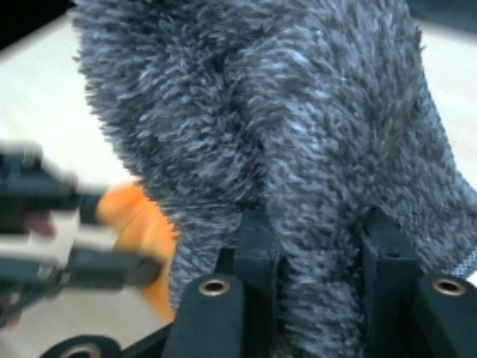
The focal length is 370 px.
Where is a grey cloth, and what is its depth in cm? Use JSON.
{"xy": [283, 128], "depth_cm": 8.2}
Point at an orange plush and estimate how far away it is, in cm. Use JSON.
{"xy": [140, 225], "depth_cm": 16.9}
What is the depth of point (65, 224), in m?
0.293
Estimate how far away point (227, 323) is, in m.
0.061
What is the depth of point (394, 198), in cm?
10.4
